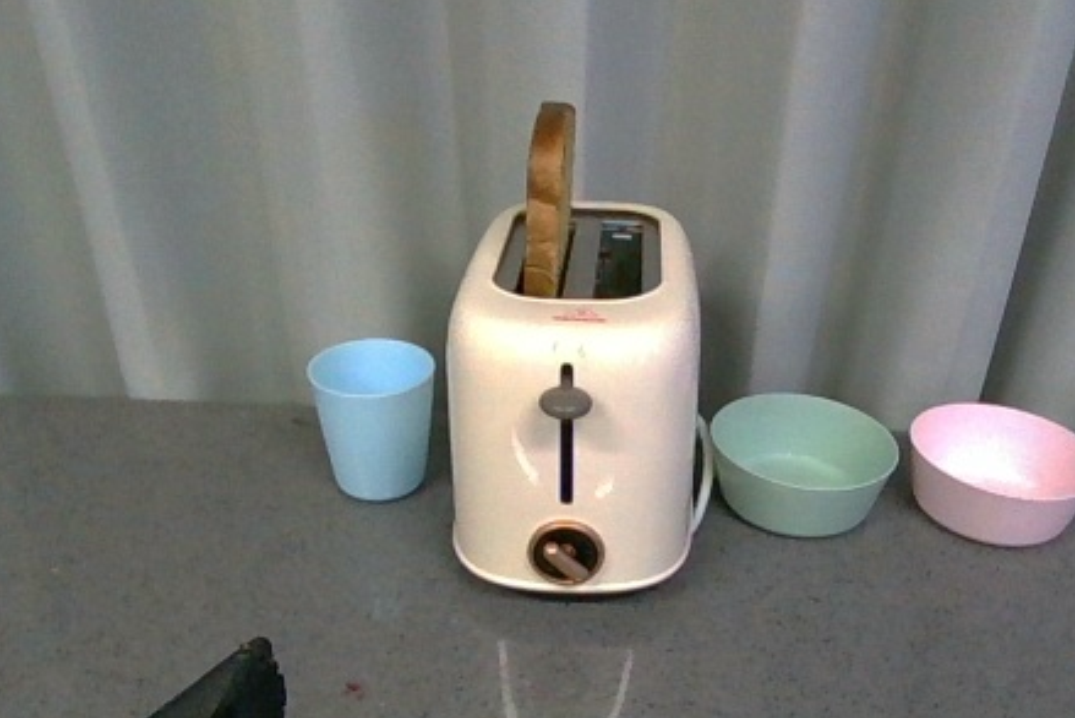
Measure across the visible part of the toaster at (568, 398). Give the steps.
Real span ≈ 12.5 cm
Edges: (448, 403), (697, 393)
Apparent span = sqrt((697 - 448)^2 + (403 - 393)^2) = 249 px
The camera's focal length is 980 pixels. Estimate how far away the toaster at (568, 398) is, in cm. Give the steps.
Depth = focal length * real span / apparent span = 980 * 12.5 / 249 = 49.2 cm
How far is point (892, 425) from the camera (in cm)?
72.0
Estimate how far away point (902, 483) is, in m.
0.675
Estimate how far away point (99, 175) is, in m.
0.626
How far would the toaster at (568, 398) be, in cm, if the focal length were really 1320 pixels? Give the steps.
Depth = focal length * real span / apparent span = 1320 * 12.5 / 249 = 66.3 cm
